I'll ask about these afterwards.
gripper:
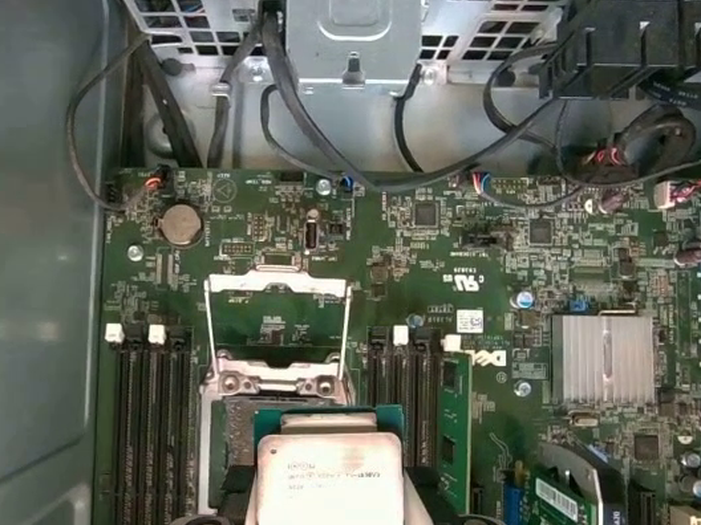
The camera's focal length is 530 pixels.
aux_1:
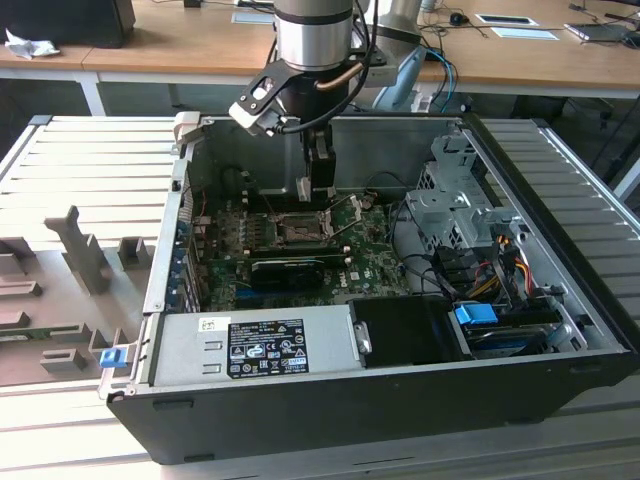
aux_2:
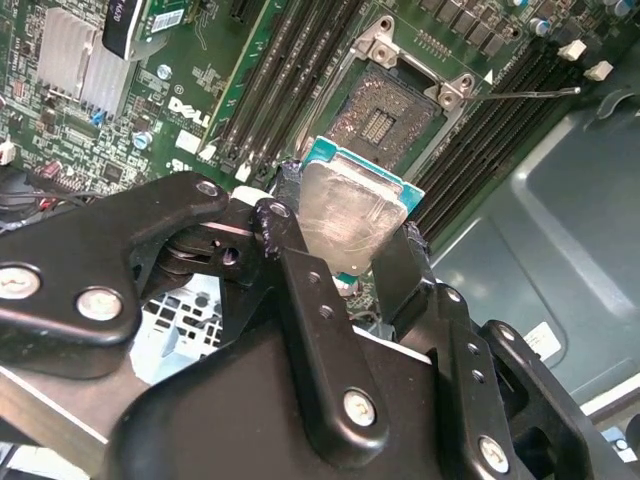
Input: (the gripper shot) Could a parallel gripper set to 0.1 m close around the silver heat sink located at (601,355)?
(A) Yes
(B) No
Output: (A) Yes
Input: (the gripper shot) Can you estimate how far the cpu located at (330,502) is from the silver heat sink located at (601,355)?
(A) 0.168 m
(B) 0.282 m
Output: (A) 0.168 m
